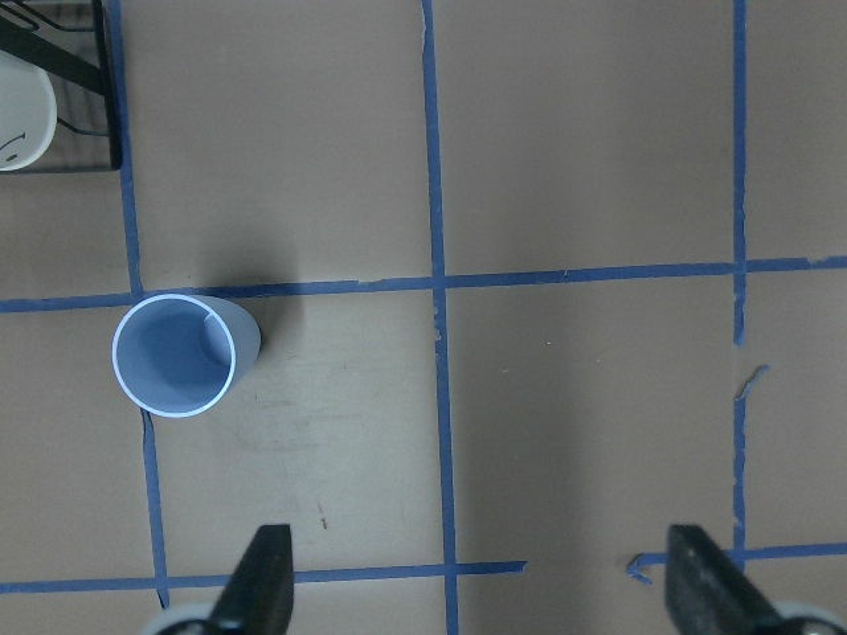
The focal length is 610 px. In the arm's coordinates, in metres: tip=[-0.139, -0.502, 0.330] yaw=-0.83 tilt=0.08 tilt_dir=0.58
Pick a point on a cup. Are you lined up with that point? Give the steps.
Cup: at (183, 349)
Spot straight below the gripper: (441, 375)
Error right in the image ≈ -0.199 m
Error up in the image ≈ 0.026 m
Image right, in the arm's axes = (cos(yaw), sin(yaw)) = (cos(-0.83), sin(-0.83)) = (0.675, -0.738)
Image up, in the arm's axes = (-sin(yaw), cos(yaw)) = (0.738, 0.675)
Move = error right · image right + error up · image up = -0.199 · (0.675, -0.738) + 0.026 · (0.738, 0.675) = (-0.115, 0.164) m
New position = tip + move = (-0.139, -0.502) + (-0.115, 0.164) = (-0.254, -0.338) m
Length of the move = √((-0.115)² + 0.164²) = 0.200 m
Lined up (within 0.02 m)? 0.200 ≥ 0.02, so no
